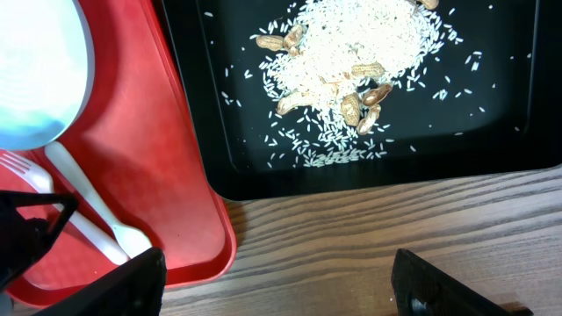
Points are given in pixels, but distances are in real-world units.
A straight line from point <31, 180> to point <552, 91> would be 46.3cm long.
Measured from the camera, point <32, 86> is 26.0cm away.
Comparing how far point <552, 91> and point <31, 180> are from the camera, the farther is point <31, 180>.
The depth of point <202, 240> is 29.2cm.
